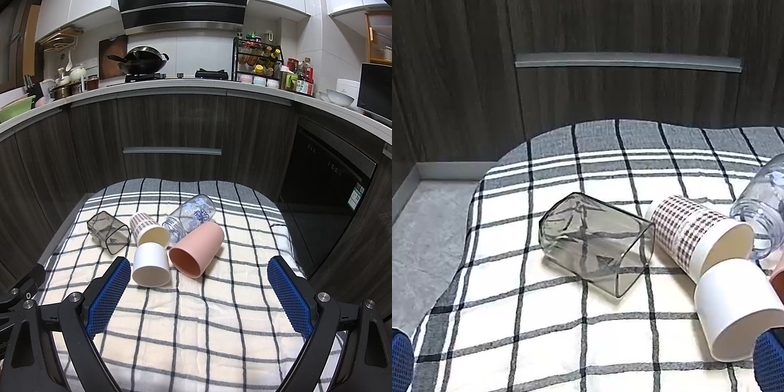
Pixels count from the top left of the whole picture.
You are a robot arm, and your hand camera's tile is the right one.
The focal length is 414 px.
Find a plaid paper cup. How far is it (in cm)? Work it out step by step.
Pixel: (696, 232)
Edge pixels: (682, 269), (710, 207)
Size in pixels = √((710 - 682)² + (269 - 207)²) = 68 px
Real size ≈ 6.0 cm
Distance from the camera = focal length × real size / size in pixels = 414 × 6.0 / 68 = 36.5 cm
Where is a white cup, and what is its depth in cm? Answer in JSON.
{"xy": [737, 310], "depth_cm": 28.4}
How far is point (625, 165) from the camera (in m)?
0.527
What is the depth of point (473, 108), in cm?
113.4
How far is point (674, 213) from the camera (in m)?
0.376
